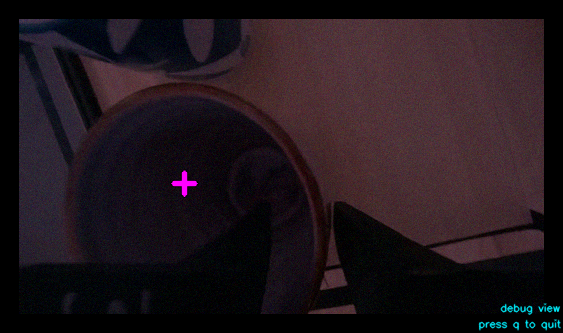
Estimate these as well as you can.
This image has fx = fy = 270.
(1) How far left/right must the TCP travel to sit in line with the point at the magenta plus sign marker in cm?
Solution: 5.8 centimetres to the left or so.
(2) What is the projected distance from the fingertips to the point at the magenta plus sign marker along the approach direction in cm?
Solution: I'd say 2.1 centimetres.
